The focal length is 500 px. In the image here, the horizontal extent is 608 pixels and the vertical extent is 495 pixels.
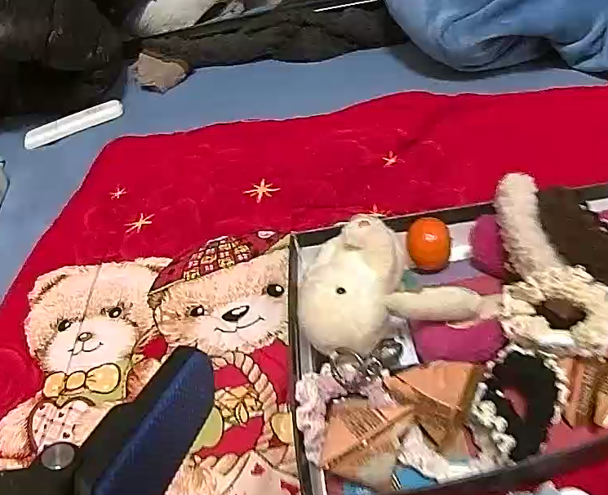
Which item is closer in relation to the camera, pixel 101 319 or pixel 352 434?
pixel 352 434

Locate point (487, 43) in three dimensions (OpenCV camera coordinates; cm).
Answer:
(23.5, -27.0, 58.9)

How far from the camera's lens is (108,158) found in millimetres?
582

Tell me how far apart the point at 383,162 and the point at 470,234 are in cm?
16.2

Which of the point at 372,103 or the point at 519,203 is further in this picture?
the point at 372,103

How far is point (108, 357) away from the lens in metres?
0.354

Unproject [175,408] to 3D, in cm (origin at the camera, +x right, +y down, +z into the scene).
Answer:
(-2.8, 3.3, 9.8)

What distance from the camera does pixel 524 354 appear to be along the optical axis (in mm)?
256

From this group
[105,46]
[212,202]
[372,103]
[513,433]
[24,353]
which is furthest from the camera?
[105,46]

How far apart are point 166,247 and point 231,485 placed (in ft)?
0.774

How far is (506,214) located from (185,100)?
56.0 centimetres

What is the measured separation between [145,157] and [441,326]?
41.6 centimetres

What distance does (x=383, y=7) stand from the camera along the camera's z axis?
2.619 ft

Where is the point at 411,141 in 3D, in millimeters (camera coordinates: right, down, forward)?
(112, -111, 507)

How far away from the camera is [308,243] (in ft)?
1.253

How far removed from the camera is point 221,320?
37.1 centimetres

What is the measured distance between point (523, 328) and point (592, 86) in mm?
440

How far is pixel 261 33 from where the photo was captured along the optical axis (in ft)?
2.619

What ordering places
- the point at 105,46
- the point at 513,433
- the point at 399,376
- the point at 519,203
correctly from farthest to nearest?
the point at 105,46 > the point at 519,203 > the point at 399,376 > the point at 513,433

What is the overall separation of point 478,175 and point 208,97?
0.441 meters

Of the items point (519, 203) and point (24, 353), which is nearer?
point (519, 203)

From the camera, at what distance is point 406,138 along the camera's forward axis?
1.675 feet

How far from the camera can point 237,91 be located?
722mm
